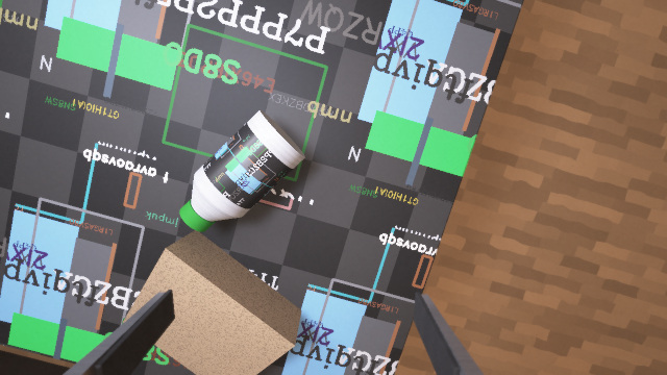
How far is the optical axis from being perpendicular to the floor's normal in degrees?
83°
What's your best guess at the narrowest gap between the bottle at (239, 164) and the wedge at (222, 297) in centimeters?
1.8 cm
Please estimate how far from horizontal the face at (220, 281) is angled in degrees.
89°
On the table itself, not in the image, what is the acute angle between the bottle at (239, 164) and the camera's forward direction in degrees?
49°
